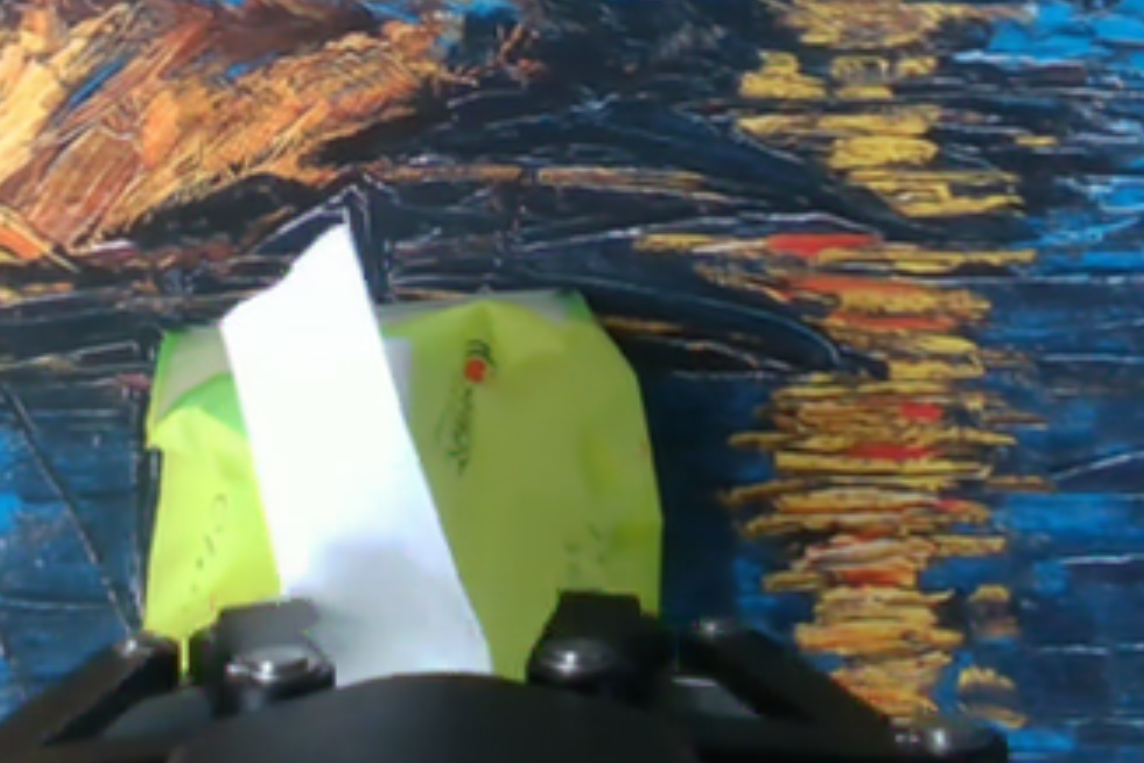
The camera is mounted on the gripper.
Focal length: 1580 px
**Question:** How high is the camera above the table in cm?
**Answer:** It's 36.7 cm up.

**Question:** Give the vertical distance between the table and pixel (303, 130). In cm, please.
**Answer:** It's 0.0 cm up.

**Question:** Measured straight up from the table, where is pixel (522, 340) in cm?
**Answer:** It's 6.4 cm up.

